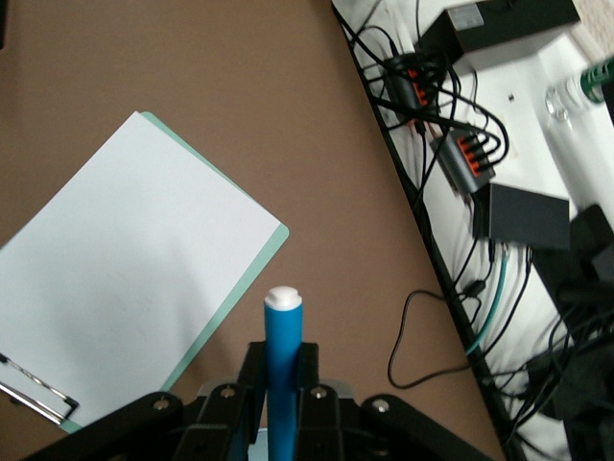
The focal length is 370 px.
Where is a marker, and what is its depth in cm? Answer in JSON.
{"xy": [283, 370], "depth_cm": 15.0}
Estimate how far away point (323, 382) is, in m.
0.132
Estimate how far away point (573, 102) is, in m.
0.597
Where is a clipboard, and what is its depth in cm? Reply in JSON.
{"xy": [125, 288], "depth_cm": 39.8}
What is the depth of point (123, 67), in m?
0.421
